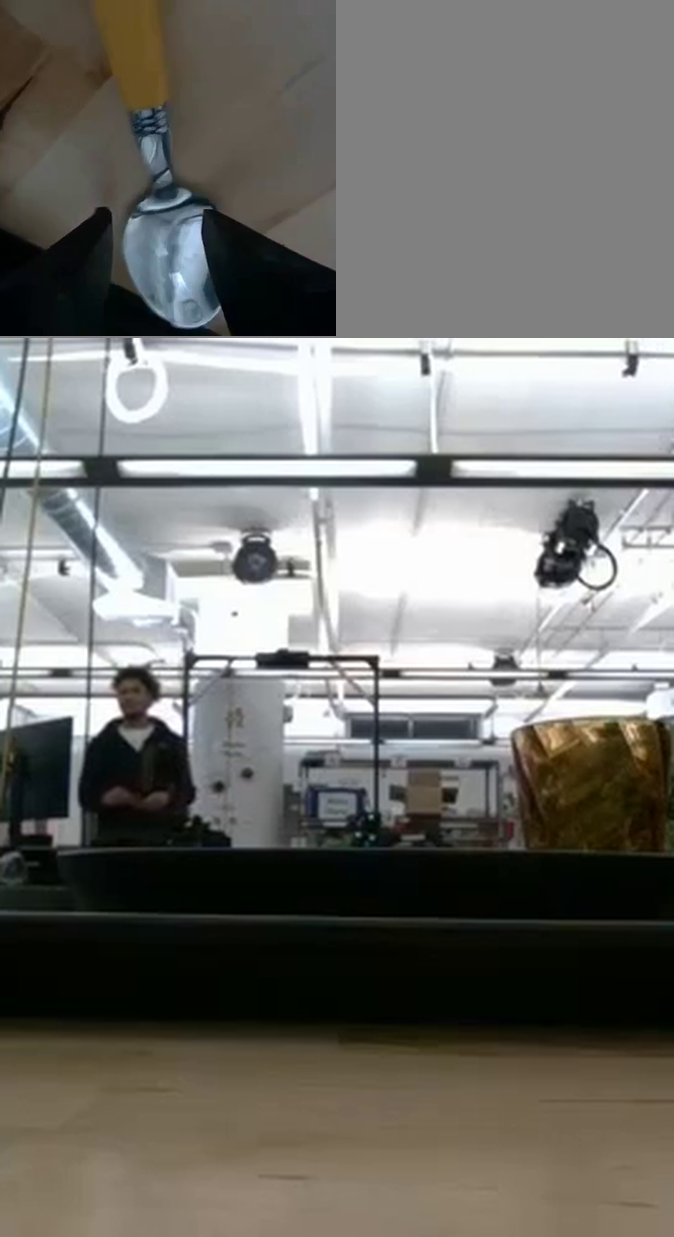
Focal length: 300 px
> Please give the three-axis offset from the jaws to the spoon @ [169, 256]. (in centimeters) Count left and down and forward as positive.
(-0.4, 1.7, 0.3)
